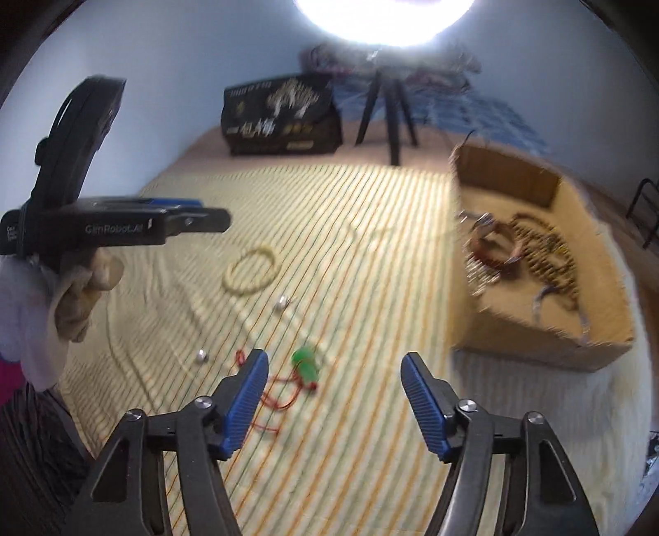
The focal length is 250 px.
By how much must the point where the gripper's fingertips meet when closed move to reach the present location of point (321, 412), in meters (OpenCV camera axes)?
(-0.008, 0.048, 0.026)

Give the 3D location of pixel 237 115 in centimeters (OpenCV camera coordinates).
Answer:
(-17.9, -32.7, 38.0)

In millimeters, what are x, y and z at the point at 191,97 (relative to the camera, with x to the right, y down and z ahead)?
(-388, -522, 474)

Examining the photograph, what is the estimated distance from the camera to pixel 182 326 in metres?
0.209

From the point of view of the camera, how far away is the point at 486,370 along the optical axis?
155mm

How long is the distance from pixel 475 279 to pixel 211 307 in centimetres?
23.7

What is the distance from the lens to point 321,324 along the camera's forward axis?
0.197 meters

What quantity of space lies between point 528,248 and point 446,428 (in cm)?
23.9

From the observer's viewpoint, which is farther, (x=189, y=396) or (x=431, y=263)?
(x=431, y=263)

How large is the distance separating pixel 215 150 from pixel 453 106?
820mm

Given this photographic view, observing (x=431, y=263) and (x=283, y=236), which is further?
(x=283, y=236)

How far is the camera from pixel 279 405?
0.527 feet

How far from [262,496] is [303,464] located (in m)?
0.039

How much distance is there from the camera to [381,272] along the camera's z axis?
0.220 metres

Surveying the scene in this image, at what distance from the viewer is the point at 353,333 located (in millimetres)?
189

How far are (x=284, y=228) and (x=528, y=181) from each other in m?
0.327

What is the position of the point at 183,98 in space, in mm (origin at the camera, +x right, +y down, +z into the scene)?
(-400, -505, 453)

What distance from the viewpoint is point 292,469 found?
0.132m

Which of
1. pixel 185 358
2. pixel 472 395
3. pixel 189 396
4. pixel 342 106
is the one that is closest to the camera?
pixel 472 395

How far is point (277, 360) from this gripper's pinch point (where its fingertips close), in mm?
70

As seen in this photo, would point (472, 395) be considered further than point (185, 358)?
No

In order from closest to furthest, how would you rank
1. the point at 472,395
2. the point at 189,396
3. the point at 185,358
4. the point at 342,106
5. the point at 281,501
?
the point at 281,501, the point at 472,395, the point at 189,396, the point at 185,358, the point at 342,106

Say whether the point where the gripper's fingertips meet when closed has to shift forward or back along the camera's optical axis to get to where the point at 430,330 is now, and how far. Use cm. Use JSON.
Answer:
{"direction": "forward", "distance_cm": 5.2}

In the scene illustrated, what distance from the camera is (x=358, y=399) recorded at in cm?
15.8

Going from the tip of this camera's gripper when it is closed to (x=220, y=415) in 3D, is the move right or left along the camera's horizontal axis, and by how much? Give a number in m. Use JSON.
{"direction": "left", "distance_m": 0.036}

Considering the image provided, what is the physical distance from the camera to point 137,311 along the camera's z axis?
0.749 ft

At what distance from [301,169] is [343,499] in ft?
1.298
